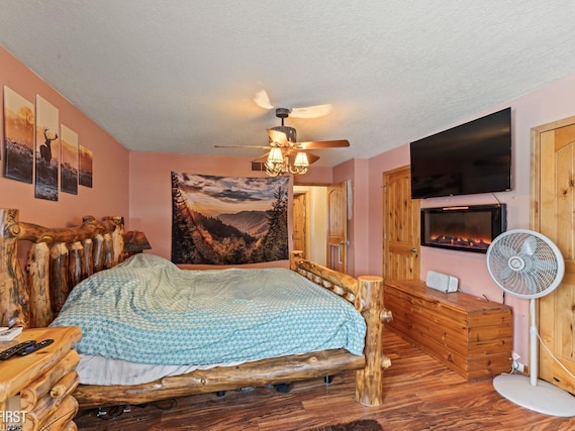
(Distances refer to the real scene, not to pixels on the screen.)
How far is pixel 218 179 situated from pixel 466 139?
3279 millimetres

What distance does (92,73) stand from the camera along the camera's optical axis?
201cm

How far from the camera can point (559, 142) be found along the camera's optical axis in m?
2.19

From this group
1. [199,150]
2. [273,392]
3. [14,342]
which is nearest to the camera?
[14,342]

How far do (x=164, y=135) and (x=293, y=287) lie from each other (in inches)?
94.9

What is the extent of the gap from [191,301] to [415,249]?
9.22 feet

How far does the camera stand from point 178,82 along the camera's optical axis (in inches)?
84.4

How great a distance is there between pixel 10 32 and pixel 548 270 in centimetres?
360

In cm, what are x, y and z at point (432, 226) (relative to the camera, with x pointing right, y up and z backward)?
(169, -13, -335)

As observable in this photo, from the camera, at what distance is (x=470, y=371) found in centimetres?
234

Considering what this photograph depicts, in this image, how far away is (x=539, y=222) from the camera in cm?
231

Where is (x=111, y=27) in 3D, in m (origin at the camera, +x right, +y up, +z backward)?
(-0.93, 0.99, -1.54)

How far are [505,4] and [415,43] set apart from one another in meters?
0.42

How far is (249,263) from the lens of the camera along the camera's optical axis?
181 inches

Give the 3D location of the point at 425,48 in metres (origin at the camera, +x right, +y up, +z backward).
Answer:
(0.83, 1.00, -1.72)

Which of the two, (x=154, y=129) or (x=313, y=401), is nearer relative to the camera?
(x=313, y=401)

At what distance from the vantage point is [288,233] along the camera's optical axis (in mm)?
4805

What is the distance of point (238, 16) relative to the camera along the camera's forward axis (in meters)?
1.45

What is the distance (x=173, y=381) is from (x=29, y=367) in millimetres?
883

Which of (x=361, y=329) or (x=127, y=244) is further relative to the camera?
(x=127, y=244)

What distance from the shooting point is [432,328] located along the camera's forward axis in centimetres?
273

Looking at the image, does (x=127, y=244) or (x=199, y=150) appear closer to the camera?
(x=127, y=244)

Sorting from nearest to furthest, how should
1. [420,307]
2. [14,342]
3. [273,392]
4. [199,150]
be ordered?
[14,342] < [273,392] < [420,307] < [199,150]
